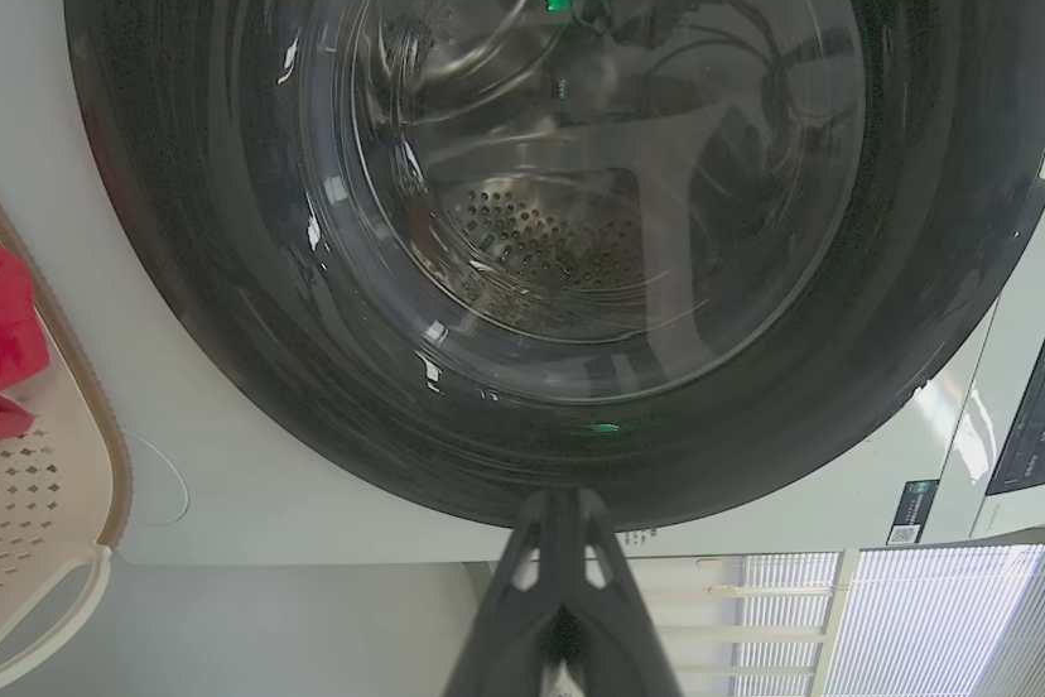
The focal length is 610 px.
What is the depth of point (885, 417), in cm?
36.6
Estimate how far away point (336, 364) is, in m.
0.37
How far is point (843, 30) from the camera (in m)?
0.28
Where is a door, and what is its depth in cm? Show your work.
Pixel: (168, 220)
Edge pixels: (134, 247), (1024, 247)
Size in pixels = 1024 − 134 = 890 px
Actual size ≈ 46.2 cm
Distance from the camera = focal length × actual size ÷ size in pixels = 610 × 46.2 ÷ 890 = 31.7 cm
